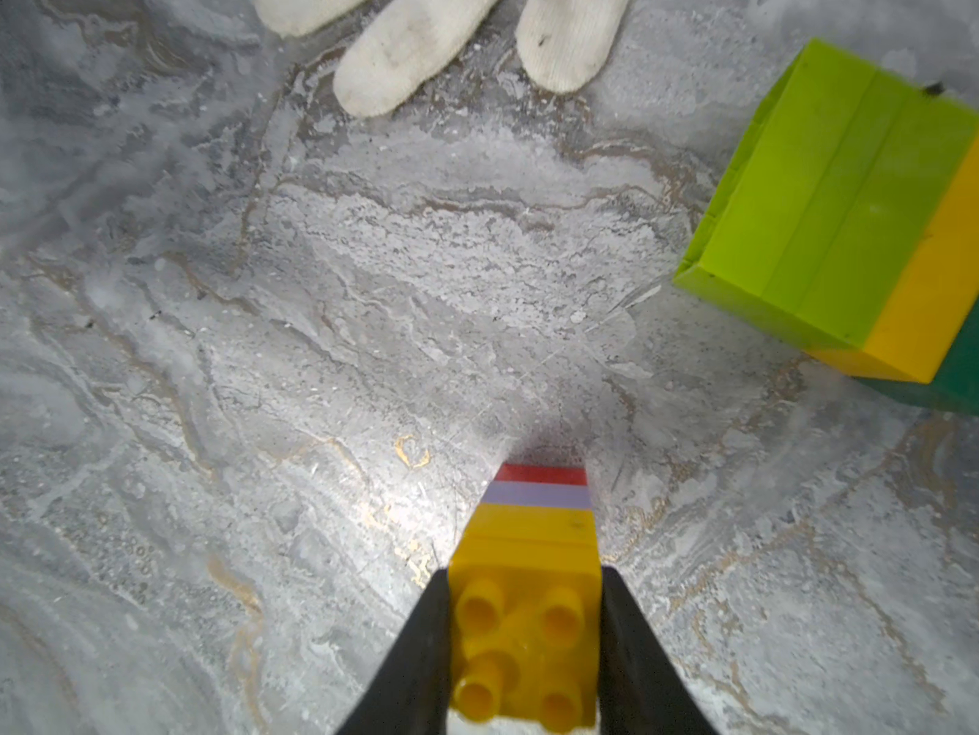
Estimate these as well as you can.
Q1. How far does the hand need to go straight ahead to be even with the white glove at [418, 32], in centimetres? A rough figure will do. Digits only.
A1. 11

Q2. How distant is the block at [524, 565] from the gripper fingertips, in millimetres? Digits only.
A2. 16

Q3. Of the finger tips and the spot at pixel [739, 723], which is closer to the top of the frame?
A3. the finger tips

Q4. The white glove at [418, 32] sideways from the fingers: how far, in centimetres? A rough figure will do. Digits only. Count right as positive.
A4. -4

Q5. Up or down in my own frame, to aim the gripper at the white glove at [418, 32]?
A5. up

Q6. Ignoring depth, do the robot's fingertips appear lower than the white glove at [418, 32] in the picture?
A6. yes

